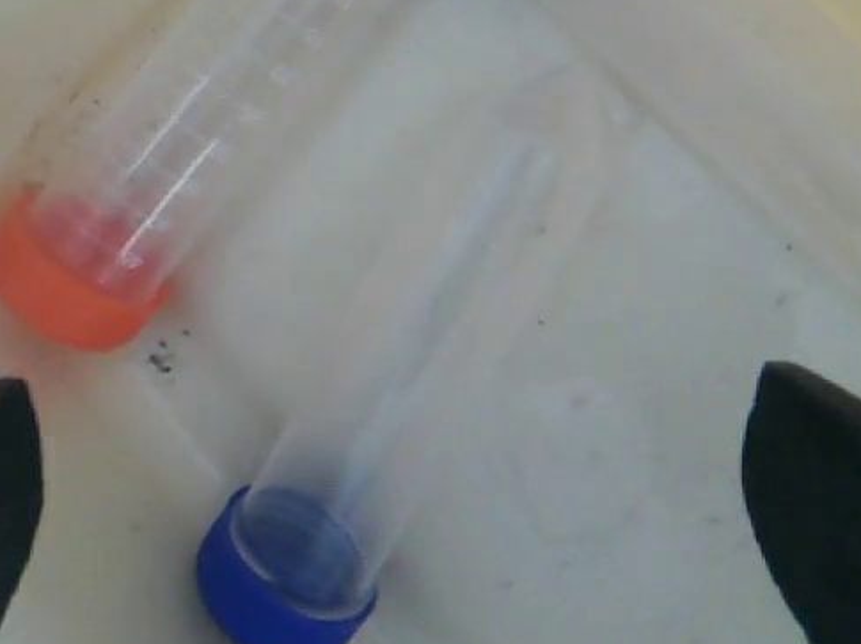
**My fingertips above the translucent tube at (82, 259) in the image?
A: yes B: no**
B

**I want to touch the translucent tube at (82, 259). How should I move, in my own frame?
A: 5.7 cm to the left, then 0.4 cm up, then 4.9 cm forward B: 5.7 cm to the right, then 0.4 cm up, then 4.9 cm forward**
A

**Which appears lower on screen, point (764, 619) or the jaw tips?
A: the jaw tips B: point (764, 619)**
B

